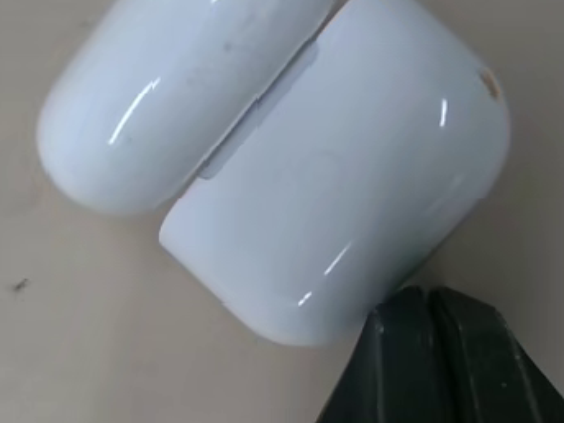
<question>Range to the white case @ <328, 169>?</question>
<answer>8.0cm</answer>
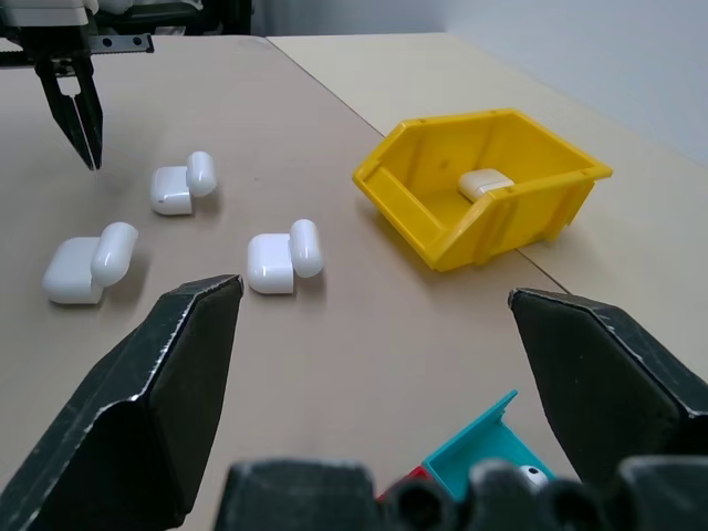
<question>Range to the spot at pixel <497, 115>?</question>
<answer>39.3cm</answer>
